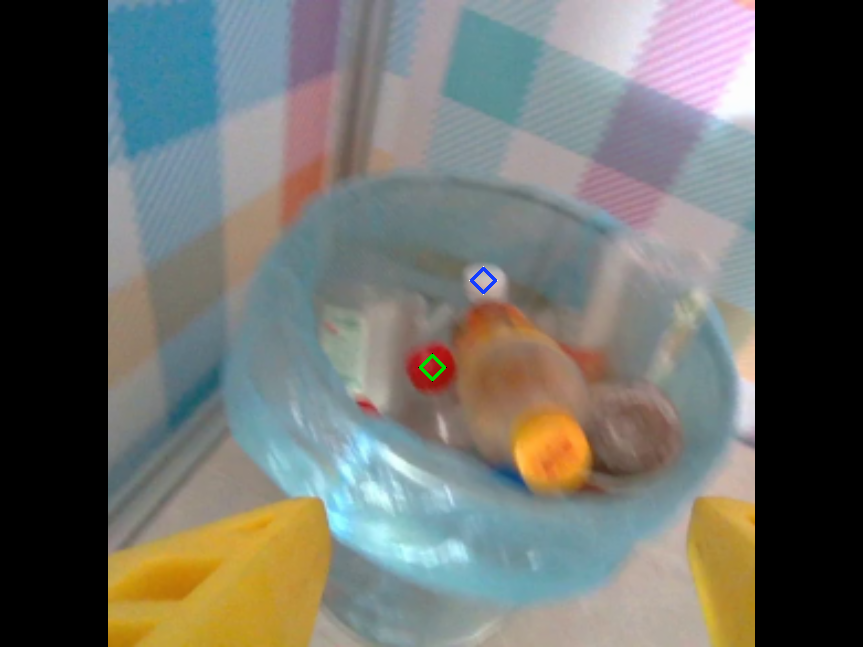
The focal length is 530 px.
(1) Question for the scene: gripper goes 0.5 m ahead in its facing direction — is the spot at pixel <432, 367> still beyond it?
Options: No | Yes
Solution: No
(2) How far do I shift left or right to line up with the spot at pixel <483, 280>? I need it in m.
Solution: Left 0.016 m.
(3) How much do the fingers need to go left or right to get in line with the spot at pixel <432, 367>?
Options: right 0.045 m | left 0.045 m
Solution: left 0.045 m
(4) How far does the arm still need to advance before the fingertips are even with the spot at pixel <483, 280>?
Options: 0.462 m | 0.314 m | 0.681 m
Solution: 0.314 m
